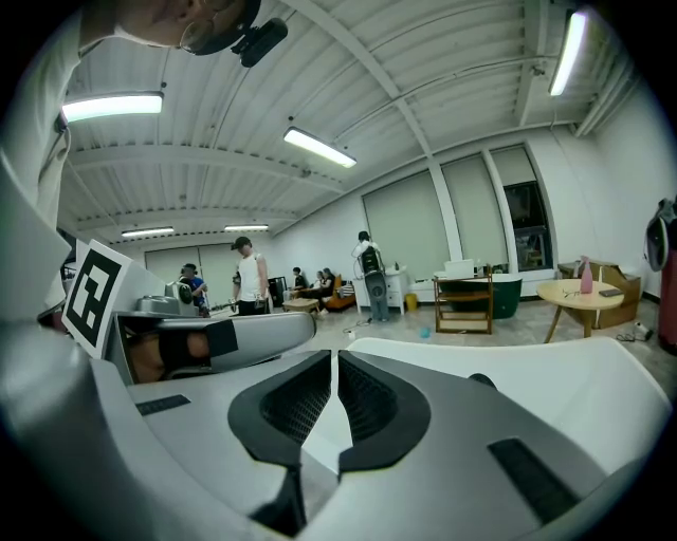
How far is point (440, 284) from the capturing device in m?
1.951

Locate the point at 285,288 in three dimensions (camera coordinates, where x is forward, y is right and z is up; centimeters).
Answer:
(489.7, -167.4, -59.3)

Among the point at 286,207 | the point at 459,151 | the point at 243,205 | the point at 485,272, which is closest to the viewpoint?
the point at 485,272

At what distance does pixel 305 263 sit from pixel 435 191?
12.079 feet

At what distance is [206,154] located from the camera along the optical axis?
1.329 meters

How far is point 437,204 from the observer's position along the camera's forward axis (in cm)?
244.7

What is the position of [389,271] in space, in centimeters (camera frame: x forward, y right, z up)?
(271.3, 90.0, -1.3)

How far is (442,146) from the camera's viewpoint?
191.6 cm

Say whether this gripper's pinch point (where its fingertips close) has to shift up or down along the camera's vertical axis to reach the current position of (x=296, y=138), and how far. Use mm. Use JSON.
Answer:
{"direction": "up", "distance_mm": 1438}

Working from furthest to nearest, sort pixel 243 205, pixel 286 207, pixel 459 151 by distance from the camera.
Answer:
pixel 286 207 > pixel 243 205 > pixel 459 151

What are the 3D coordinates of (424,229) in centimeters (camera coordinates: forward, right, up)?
(267.1, 157.9, 74.0)

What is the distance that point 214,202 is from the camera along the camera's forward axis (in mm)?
2599

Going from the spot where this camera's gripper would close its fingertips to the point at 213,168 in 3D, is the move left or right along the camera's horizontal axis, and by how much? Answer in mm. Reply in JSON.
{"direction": "left", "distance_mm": 1791}

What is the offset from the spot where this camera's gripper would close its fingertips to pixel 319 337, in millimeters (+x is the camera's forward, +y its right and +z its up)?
(2216, -269, -974)

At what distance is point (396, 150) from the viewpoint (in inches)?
88.29

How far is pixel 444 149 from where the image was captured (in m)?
2.079

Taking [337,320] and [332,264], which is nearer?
[337,320]

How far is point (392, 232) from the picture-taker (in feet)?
10.032

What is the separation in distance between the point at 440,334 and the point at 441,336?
4.9 centimetres

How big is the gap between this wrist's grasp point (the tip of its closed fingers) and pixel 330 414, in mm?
703

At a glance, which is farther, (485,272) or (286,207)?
(286,207)

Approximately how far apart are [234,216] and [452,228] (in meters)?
4.378

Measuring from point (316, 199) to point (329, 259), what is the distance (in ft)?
5.096

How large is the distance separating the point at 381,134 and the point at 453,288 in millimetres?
2349

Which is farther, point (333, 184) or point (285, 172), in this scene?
point (333, 184)

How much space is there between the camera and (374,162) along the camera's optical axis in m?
2.549

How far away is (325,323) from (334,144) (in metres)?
2.849
